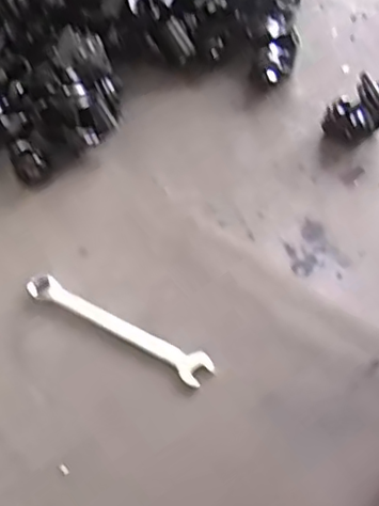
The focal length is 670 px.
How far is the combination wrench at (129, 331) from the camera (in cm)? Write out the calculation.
Edge pixels: (39, 275), (213, 373)
Physical size across the line of sight ~ 15.8 cm
Size in pixels = sqrt((213 - 39)**2 + (373 - 275)**2) = 200 px
Depth = focal length * physical size / size in pixels = 670 * 15.8 / 200 = 52.9 cm
